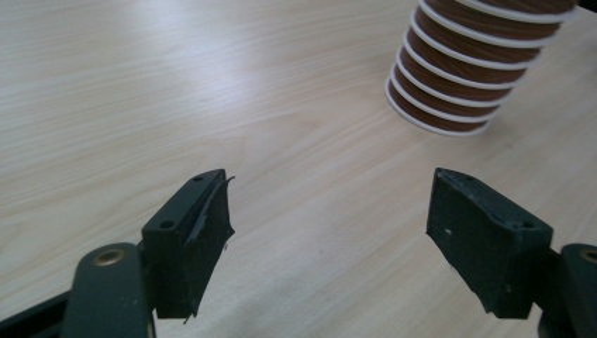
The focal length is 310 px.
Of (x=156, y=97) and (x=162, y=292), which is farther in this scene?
(x=156, y=97)

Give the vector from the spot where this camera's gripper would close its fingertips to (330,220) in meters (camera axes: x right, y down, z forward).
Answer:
(0.009, 0.022, 0.063)

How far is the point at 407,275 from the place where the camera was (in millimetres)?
160

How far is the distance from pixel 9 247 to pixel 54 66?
156mm

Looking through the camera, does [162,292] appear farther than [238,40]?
No

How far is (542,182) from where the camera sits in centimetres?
21.2

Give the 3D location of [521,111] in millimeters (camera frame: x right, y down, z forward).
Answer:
(194, -50, 264)

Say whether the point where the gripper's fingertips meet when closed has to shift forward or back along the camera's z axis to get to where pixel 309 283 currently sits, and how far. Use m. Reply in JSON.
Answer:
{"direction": "forward", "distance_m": 0.039}

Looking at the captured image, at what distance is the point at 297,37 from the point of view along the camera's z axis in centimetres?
30.5

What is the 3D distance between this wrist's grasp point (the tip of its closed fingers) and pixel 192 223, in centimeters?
5.3

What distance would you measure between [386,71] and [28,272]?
0.29 meters

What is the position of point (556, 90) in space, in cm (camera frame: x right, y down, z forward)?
(24.8, -7.5, 29.1)

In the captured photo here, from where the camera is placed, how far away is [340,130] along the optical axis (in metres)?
0.23

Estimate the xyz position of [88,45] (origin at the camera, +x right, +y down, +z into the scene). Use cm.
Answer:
(-18.1, -10.6, 26.0)

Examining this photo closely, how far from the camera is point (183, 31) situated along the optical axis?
29.0 cm

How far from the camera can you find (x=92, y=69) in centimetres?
24.0

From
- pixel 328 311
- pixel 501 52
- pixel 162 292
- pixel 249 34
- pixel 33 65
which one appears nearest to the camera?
pixel 162 292

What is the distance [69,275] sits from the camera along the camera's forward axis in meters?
0.14

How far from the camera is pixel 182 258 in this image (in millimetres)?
67

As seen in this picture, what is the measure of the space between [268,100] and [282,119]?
0.02 m

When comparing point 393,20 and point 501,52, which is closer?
point 501,52

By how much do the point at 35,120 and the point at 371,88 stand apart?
247mm

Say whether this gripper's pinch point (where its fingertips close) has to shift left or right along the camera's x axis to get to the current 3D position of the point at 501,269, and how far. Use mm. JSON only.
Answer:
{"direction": "right", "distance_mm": 36}

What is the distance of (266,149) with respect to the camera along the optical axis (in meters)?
0.20

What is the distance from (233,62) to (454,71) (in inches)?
6.87

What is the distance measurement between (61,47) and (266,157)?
209mm

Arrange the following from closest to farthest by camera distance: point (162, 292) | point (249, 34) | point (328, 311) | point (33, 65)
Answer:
point (162, 292) < point (328, 311) < point (33, 65) < point (249, 34)
